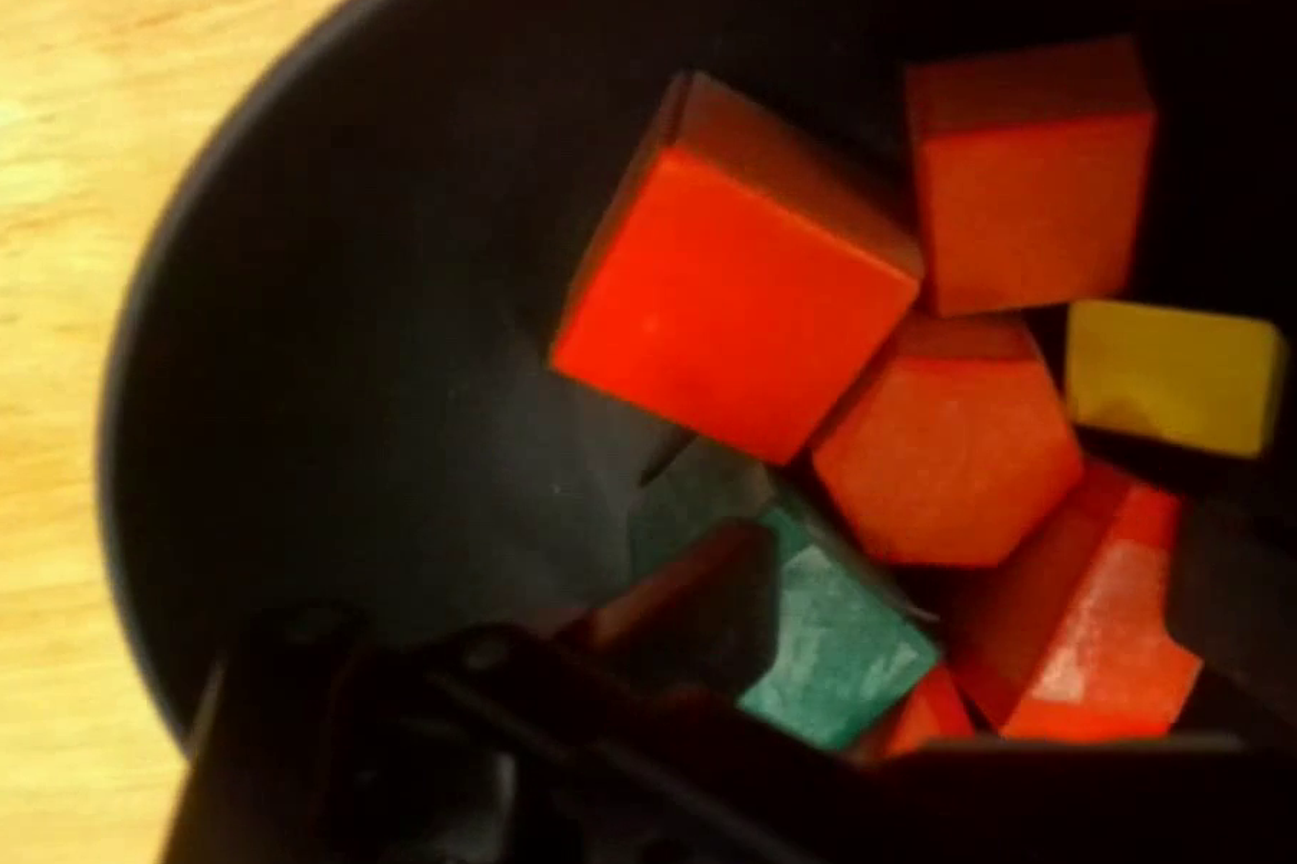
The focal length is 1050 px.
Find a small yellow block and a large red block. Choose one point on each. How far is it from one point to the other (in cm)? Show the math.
Small yellow block: pixel (1174, 371), depth ≈ 14.8 cm
Large red block: pixel (943, 446), depth ≈ 15.9 cm
Gap across the image ≈ 3.2 cm
Depth gap = 15.9 - 14.8 = 1.1 cm
Total distance = sqrt(gap across the image^2 + depth gap^2) = sqrt(3.2^2 + 1.1^2) = 3.4 cm
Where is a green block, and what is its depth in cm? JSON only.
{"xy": [854, 659], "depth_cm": 16.5}
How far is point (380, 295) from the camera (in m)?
0.154
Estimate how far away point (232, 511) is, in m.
0.138
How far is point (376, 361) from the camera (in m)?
0.159
